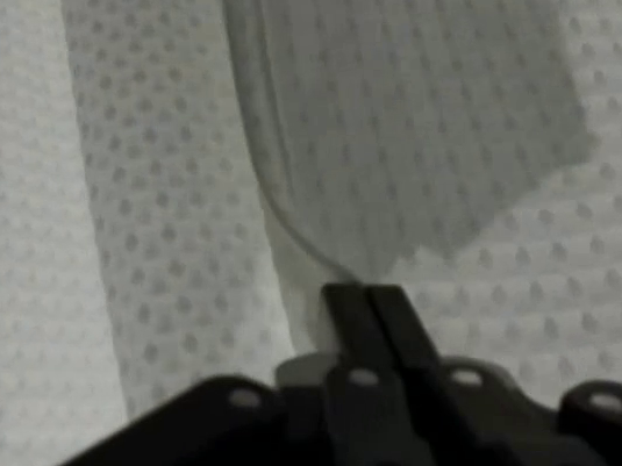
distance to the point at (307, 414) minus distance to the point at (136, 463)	2.4 centimetres
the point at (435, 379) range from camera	13.1 centimetres
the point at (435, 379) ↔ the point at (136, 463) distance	4.9 centimetres
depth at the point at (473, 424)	11.8 centimetres
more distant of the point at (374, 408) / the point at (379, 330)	The point at (379, 330)
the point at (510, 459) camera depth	10.3 centimetres
